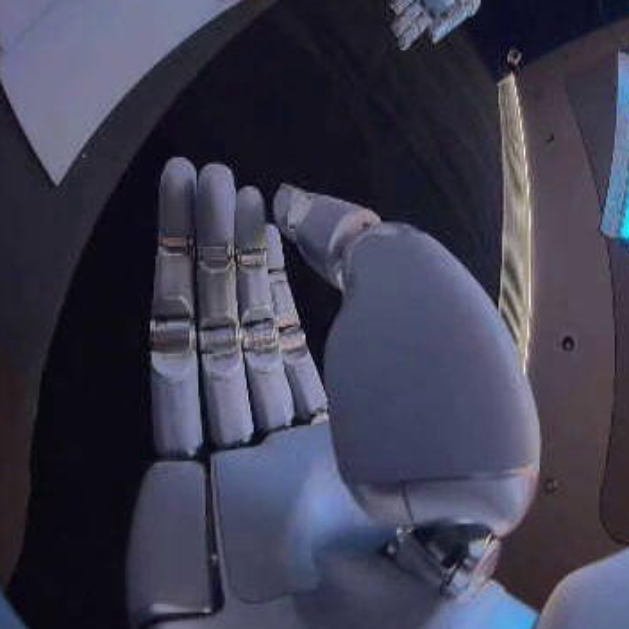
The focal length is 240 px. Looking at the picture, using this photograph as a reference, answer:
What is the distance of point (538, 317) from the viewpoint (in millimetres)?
1264

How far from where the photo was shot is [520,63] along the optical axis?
4.556 ft

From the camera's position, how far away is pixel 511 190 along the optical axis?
1601mm

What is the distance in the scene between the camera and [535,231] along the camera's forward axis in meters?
1.37
